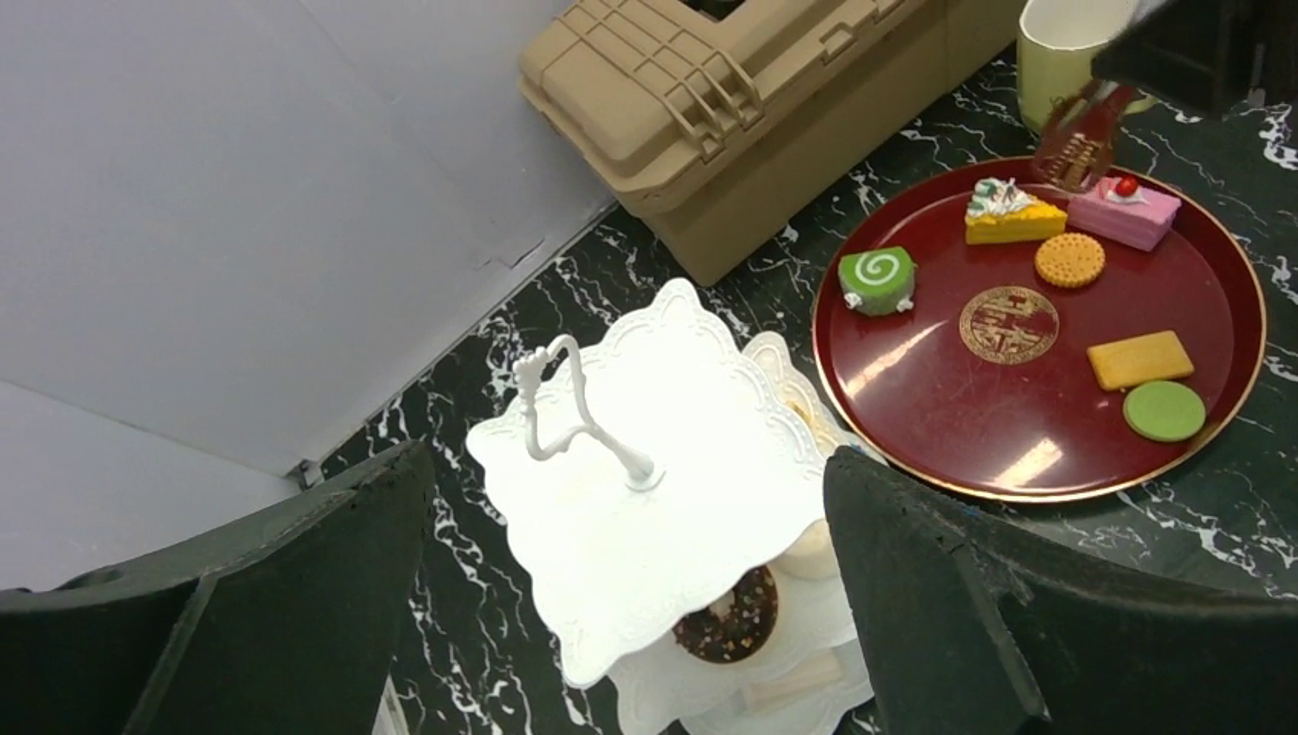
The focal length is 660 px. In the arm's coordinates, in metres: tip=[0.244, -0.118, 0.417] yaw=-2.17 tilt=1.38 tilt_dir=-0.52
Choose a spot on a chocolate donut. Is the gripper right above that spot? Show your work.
Chocolate donut: pixel (723, 634)
Where the gripper would land: (814, 614)
Error right in the image ≈ -0.047 m
Error up in the image ≈ -0.011 m
Image right, in the arm's axes = (cos(yaw), sin(yaw)) = (cos(-2.17), sin(-2.17)) = (-0.564, -0.826)
Image up, in the arm's axes = (-sin(yaw), cos(yaw)) = (0.826, -0.564)
Move = error right · image right + error up · image up = -0.047 · (-0.564, -0.826) + (-0.011) · (0.826, -0.564) = (0.017, 0.045) m
Target = tip + move = (0.244, -0.118) + (0.017, 0.045) = (0.261, -0.073) m
Length of the move = √(0.017² + 0.045²) = 0.048 m
Lined up (within 0.02 m)? 0.048 ≥ 0.02, so no
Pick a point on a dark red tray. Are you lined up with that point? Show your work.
Dark red tray: pixel (998, 424)
Where the gripper would land: (814, 614)
Error right in the image ≈ 0.135 m
Error up in the image ≈ 0.144 m
Image right, in the arm's axes = (cos(yaw), sin(yaw)) = (cos(-2.17), sin(-2.17)) = (-0.564, -0.826)
Image up, in the arm's axes = (-sin(yaw), cos(yaw)) = (0.826, -0.564)
Move = error right · image right + error up · image up = 0.135 · (-0.564, -0.826) + 0.144 · (0.826, -0.564) = (0.043, -0.193) m
Target = tip + move = (0.244, -0.118) + (0.043, -0.193) = (0.287, -0.311) m
Length of the move = √(0.043² + (-0.193)²) = 0.198 m
Lined up (within 0.02 m)? 0.198 ≥ 0.02, so no
